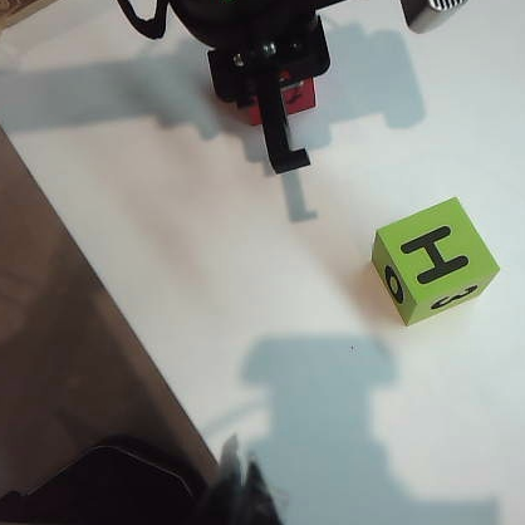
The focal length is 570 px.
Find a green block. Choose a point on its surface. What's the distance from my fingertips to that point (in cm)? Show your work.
Where the fingertips would meet: pixel (242, 475), depth: about 9.6 cm
Green block: pixel (435, 264), depth: about 32.0 cm
Ahead = object depth - fingertip depth = 32.0 - 9.6 = 22.4 cm
Right of the fingertips: about 8.7 cm
Down from the fingertips: about -3.1 cm
Straight-line distance = sqrt(ahead^2 + right^2 + down^2) = sqrt(22.4^2 + 8.7^2 + (-3.1)^2) = 24.2 cm
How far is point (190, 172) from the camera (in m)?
0.409
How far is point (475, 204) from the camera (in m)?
0.385
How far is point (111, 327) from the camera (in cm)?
115.9
